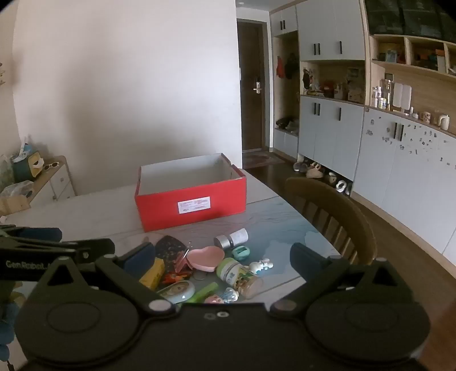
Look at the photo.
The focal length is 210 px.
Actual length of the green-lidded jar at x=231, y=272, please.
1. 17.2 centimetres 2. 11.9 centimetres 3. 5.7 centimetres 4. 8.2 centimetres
4
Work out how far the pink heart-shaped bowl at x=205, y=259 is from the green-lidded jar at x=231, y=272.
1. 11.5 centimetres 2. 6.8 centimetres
2
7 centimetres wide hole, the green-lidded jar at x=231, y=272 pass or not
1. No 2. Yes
2
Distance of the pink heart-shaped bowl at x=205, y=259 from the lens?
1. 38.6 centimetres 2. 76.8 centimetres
1
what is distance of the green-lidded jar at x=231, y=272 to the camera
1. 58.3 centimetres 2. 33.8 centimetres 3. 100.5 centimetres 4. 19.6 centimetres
2
